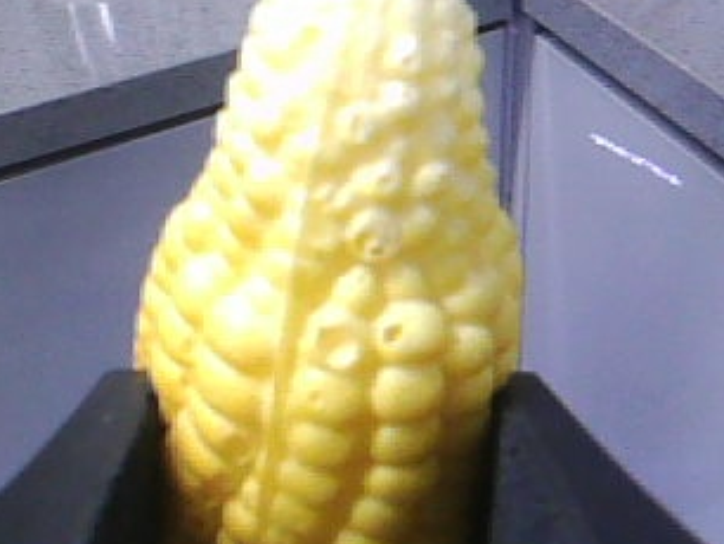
[INFO] farther from lens, the spot at x=43, y=313 or the spot at x=569, y=348: The spot at x=569, y=348
[INFO] closer one (the spot at x=105, y=311, the spot at x=211, y=365): The spot at x=211, y=365
[INFO] the spot at x=427, y=204 distance from lens: 10.4 centimeters
[INFO] distance camera to the spot at x=301, y=117: 10.0 centimeters
[INFO] the spot at x=164, y=166 range from camera: 83.0 centimeters
[INFO] the spot at x=164, y=166 to the spot at x=569, y=348 straight line: 39.3 centimeters
